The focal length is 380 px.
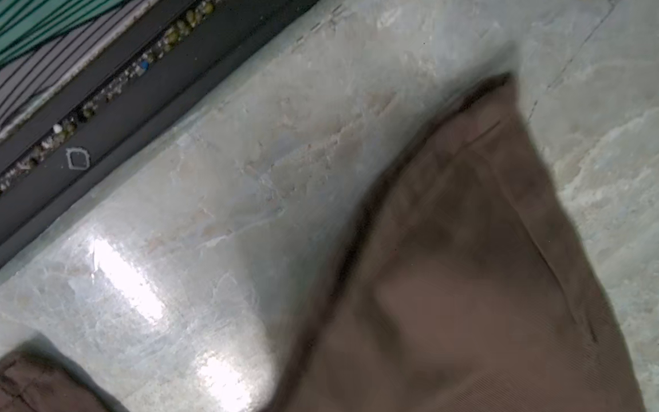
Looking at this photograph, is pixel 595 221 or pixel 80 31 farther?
pixel 595 221

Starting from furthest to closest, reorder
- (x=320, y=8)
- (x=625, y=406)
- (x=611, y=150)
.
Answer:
(x=625, y=406) → (x=611, y=150) → (x=320, y=8)

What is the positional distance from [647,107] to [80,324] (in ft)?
0.959

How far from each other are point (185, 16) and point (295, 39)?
3.08 inches

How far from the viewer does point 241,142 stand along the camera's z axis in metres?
0.174

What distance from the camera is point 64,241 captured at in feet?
0.586

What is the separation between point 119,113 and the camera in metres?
0.212

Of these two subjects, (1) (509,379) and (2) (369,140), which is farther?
(1) (509,379)

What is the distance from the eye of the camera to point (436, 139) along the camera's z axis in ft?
0.594

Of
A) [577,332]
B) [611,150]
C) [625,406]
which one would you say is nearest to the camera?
[611,150]

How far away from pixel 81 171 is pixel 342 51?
0.156 m

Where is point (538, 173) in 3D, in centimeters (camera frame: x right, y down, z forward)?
(10.0, -1.3, 19.1)

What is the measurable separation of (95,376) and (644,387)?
1.071 feet

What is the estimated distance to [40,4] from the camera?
143 mm

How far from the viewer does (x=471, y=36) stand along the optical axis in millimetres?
172

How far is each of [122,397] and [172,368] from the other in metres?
0.035

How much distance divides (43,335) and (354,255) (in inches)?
6.52

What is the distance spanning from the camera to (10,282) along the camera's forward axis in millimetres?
181

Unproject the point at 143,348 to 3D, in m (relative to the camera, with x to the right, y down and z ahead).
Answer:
(-0.100, 0.072, 0.198)

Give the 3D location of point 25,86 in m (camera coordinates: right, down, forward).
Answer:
(-0.145, -0.052, 0.186)

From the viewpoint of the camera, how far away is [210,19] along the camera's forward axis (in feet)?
0.682

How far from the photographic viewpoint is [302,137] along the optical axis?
6.94 inches

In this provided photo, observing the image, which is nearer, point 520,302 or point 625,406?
point 520,302
